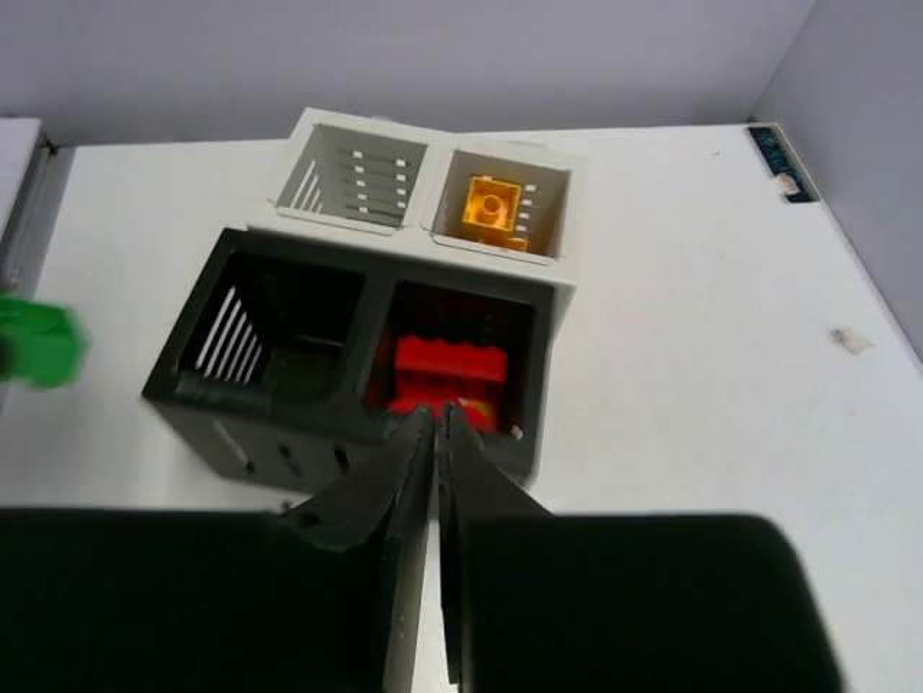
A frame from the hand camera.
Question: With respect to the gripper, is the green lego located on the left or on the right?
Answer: Left

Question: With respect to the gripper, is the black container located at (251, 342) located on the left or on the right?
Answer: Left

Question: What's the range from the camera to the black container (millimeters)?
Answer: 354 millimeters

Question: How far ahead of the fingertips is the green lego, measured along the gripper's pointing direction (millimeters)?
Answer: 46 millimeters

